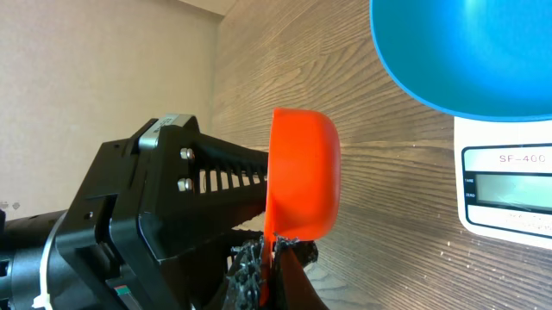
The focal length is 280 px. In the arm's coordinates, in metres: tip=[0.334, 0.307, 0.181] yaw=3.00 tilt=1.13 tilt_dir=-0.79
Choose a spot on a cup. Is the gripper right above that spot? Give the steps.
Cup: at (301, 176)
Going straight down, the gripper lands at: (503, 228)
Offset right in the picture ≈ 0.004 m
Offset up in the picture ≈ 0.027 m
Picture right, in the arm's axes = (cos(yaw), sin(yaw)) = (cos(3.00), sin(3.00)) = (-0.990, 0.141)
Picture up, in the arm's axes = (-sin(yaw), cos(yaw)) = (-0.141, -0.990)
Move = offset right × picture right + offset up × picture up = 0.004 × (-0.990, 0.141) + 0.027 × (-0.141, -0.990) = (-0.008, -0.026) m
Goal = tip + move = (0.334, 0.307) + (-0.008, -0.026) = (0.326, 0.281) m
Distance to move = √((-0.008)² + (-0.026)²) = 0.027 m
Lined up (within 0.02 m)? 0.027 ≥ 0.02, so no
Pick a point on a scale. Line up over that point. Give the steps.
Scale: at (505, 186)
Going straight down, the gripper lands at: (503, 228)
Offset right in the picture ≈ 0.004 m
Offset up in the picture ≈ 0.027 m
Picture right, in the arm's axes = (cos(yaw), sin(yaw)) = (cos(3.00), sin(3.00)) = (-0.990, 0.141)
Picture up, in the arm's axes = (-sin(yaw), cos(yaw)) = (-0.141, -0.990)
Move = offset right × picture right + offset up × picture up = 0.004 × (-0.990, 0.141) + 0.027 × (-0.141, -0.990) = (-0.008, -0.026) m
Goal = tip + move = (0.334, 0.307) + (-0.008, -0.026) = (0.326, 0.281) m
Distance to move = √((-0.008)² + (-0.026)²) = 0.027 m
Lined up to begin with (within 0.02 m)? 0.027 ≥ 0.02, so no
